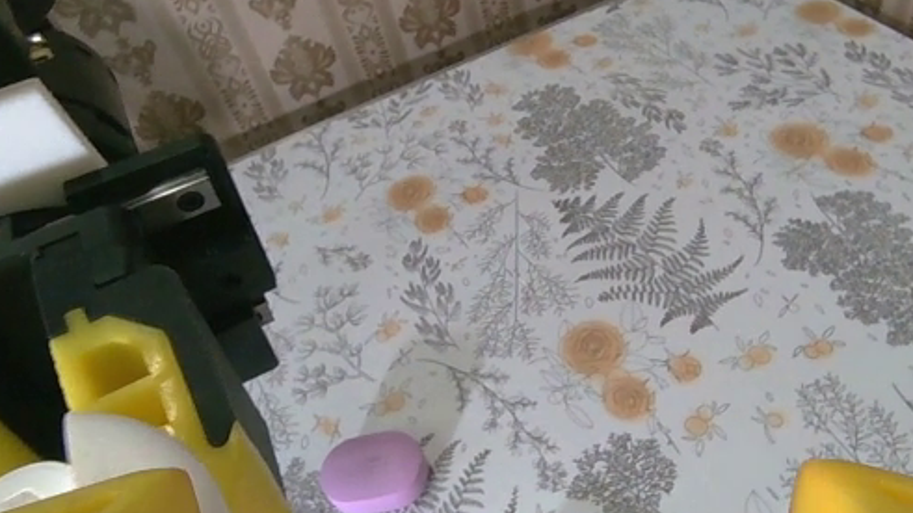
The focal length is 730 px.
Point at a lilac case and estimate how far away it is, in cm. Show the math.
Location: (376, 469)
Edge pixels: (319, 485), (429, 463)
Size in the image = √((429 − 319)² + (485 − 463)²) = 112 px
Real size ≈ 6.3 cm
Distance from the camera = focal length × real size / size in the image = 730 × 6.3 / 112 = 41.1 cm
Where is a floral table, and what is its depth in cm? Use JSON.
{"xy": [780, 151], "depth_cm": 54.7}
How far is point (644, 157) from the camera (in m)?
0.572
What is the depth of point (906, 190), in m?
0.496
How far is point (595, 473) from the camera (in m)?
0.403
